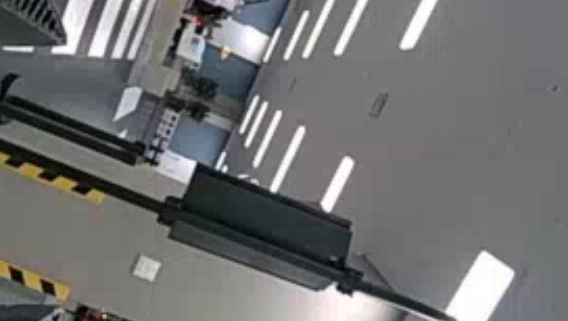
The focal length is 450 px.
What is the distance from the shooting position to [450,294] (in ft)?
8.053

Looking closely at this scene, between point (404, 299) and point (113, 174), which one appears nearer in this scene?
point (404, 299)

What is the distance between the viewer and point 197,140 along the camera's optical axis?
11.545 metres

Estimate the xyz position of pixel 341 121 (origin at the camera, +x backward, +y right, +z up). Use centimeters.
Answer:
(-514.3, 61.7, 42.6)

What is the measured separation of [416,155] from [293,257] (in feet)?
6.189

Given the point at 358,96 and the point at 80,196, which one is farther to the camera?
the point at 358,96

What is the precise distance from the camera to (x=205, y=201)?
5.699 ft

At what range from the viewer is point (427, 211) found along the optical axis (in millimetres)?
2960

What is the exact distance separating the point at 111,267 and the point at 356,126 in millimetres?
2989

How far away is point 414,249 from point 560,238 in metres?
0.997

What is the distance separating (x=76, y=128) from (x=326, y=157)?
3.113m

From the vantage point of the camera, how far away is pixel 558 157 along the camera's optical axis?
220.3 centimetres

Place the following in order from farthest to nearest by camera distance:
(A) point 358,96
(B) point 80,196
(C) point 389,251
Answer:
(A) point 358,96, (C) point 389,251, (B) point 80,196

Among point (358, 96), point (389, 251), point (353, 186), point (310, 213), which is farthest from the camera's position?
point (358, 96)

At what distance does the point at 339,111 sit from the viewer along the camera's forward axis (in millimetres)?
5326

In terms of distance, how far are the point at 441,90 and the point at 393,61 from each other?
112.5 cm

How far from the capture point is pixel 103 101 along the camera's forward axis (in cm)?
489.1

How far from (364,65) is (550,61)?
2.781 metres

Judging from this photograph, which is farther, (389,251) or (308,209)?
(389,251)

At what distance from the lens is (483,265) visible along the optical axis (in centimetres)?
232.9

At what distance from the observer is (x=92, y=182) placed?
1.604 m

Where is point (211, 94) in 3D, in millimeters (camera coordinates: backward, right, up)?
(-11277, -1830, 1649)

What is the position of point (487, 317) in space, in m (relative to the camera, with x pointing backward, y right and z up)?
(-2.165, 0.925, -0.727)
